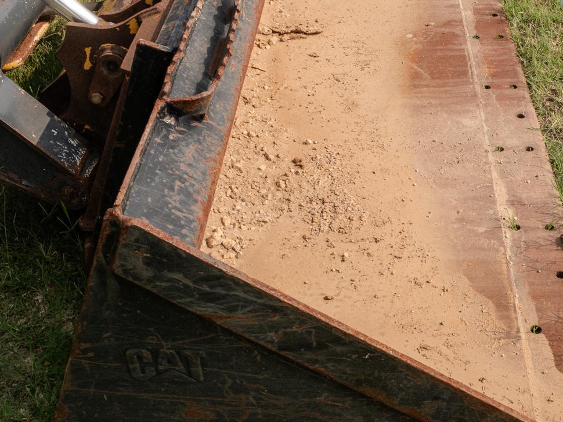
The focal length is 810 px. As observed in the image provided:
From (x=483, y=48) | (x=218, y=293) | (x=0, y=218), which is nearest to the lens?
(x=218, y=293)

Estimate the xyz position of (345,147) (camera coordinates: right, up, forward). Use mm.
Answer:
(200, 200, 2533)

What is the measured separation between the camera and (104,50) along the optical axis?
2062 mm

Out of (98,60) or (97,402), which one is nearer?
(97,402)

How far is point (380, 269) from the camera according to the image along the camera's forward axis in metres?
2.16

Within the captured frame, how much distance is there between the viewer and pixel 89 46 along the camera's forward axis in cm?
211

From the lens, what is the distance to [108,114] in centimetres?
219

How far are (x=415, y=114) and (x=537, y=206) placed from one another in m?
0.54

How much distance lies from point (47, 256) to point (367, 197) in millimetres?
940

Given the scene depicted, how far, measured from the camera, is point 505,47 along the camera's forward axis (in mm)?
2988

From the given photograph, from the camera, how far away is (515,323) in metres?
2.00

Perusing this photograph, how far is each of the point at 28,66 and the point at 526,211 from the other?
79.3 inches

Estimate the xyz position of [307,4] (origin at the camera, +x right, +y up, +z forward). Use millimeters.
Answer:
(105, 823, 3197)

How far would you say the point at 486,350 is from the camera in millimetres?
1946

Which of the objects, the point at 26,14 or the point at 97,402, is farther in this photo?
the point at 26,14

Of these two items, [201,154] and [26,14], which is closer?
[201,154]

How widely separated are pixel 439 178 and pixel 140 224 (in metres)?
1.28

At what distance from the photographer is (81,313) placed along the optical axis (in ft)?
5.01

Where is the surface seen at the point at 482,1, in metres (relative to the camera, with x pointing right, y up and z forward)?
(0.81, 0.85, 3.23)

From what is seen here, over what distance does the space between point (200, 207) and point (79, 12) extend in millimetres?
929

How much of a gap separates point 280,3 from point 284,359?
1.98 metres

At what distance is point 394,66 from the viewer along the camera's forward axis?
288cm

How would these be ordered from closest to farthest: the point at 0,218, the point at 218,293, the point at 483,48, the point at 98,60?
1. the point at 218,293
2. the point at 98,60
3. the point at 0,218
4. the point at 483,48
